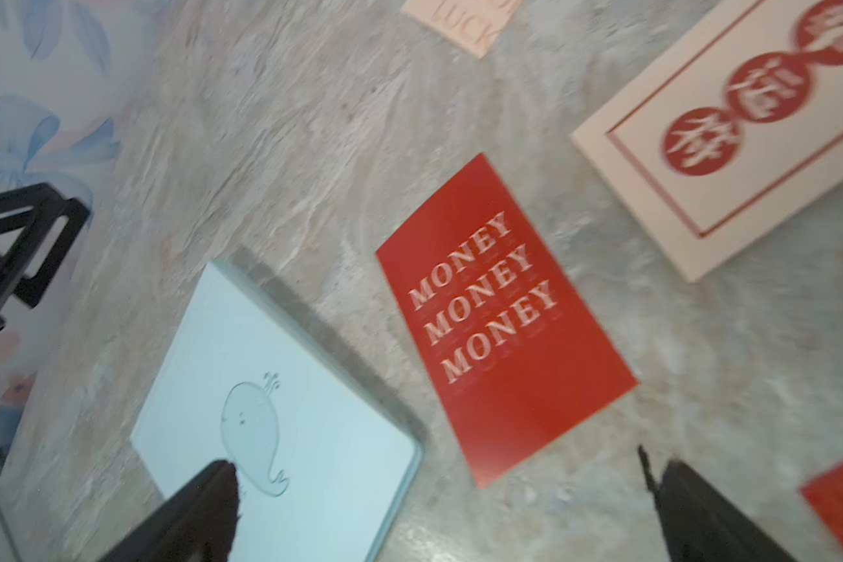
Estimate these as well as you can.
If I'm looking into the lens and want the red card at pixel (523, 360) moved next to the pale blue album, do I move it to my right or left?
right
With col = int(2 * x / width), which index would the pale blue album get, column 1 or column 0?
column 0
